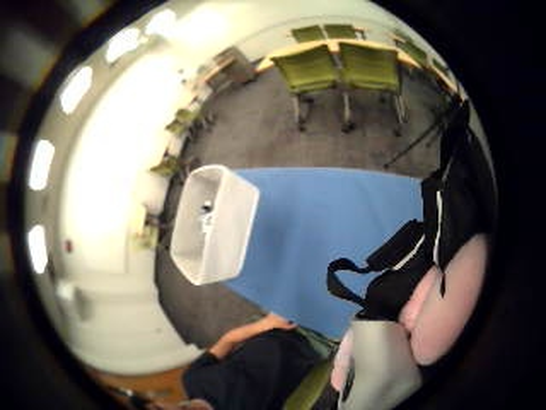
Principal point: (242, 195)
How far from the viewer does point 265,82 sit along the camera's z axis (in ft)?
6.712

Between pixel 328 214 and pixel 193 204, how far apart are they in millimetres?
473

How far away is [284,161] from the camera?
1328 millimetres

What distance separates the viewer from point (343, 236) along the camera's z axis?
0.270 meters

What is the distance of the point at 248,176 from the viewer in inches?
20.09

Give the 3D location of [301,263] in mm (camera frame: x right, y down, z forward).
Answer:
(157, 182, 312)

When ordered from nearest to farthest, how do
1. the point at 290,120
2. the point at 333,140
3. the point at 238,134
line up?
the point at 333,140 → the point at 290,120 → the point at 238,134

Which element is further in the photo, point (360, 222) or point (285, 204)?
point (285, 204)

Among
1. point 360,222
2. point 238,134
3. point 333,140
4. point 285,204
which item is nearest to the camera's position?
point 360,222

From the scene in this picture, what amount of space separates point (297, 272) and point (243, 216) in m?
0.234

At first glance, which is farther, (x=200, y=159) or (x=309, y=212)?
(x=200, y=159)

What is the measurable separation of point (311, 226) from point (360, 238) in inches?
5.30

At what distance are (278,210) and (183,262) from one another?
1.302ft

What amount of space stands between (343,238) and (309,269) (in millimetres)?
118

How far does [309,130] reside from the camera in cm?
123.9

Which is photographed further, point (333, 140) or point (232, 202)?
point (333, 140)

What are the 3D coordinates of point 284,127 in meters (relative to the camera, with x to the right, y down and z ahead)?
(0.506, -0.840, 1.457)

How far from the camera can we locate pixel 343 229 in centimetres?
27.5

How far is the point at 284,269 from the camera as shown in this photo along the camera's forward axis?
0.334 metres

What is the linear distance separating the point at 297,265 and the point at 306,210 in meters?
0.153

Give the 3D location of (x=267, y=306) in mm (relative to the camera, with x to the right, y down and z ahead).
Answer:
(74, 335, 321)

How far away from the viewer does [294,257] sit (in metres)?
0.329

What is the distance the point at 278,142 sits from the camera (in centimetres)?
143.9
